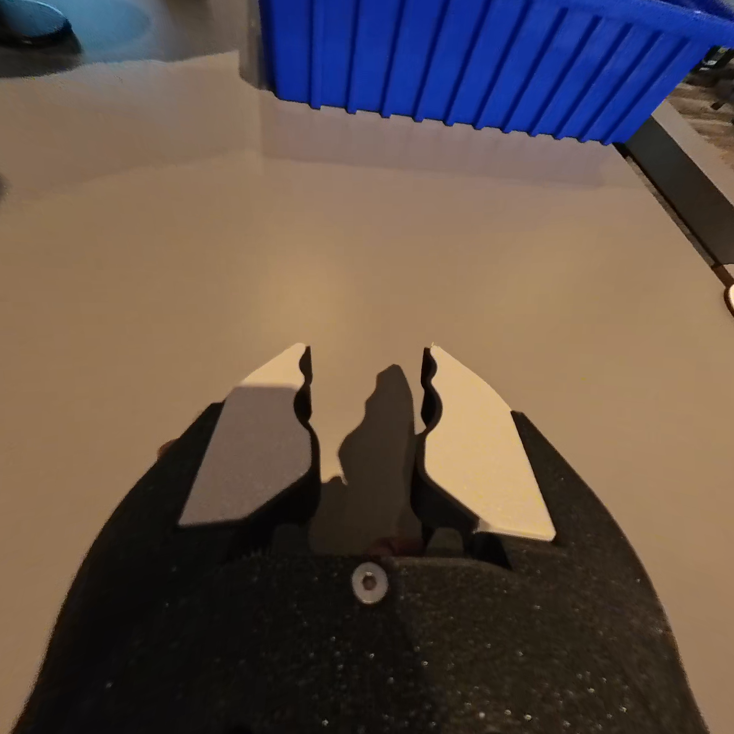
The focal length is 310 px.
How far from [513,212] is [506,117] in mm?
120

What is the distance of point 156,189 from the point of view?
200 mm

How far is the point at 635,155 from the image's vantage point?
0.348 meters

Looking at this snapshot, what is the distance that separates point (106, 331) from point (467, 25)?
33.0 centimetres

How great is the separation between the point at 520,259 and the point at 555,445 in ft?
0.469

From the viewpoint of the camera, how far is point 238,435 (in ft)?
0.266

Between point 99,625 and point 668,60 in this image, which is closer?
point 99,625

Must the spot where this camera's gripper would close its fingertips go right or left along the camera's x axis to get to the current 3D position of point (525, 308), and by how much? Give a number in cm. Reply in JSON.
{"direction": "right", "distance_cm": 11.3}

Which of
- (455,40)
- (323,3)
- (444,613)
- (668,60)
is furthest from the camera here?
(668,60)

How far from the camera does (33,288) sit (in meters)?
0.159

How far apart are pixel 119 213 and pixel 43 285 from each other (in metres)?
0.060

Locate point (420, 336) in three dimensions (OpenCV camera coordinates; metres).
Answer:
(0.034, -0.019, 0.194)

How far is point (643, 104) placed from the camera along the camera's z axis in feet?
1.028

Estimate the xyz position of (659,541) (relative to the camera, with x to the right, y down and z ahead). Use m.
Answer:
(0.160, 0.095, 0.169)

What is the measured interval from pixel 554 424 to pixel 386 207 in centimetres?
19.2

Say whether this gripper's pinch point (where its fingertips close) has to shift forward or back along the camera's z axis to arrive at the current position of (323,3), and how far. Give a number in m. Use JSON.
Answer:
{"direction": "forward", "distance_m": 0.067}

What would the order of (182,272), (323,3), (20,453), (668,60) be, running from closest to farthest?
(20,453), (182,272), (323,3), (668,60)

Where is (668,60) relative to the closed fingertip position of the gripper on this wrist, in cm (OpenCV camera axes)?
(27.2, -26.9, 13.4)

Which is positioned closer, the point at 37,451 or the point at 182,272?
the point at 37,451

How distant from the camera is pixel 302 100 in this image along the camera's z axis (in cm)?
26.6

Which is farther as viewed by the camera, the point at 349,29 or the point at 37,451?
the point at 349,29

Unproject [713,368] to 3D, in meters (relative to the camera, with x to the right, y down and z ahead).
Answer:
(0.261, 0.001, 0.231)

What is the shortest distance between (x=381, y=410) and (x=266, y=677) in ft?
0.431

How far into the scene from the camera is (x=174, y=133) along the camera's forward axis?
0.223 meters

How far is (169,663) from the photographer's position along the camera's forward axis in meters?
0.041

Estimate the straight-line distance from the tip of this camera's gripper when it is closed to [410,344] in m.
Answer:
0.053

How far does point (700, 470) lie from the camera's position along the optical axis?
192 millimetres
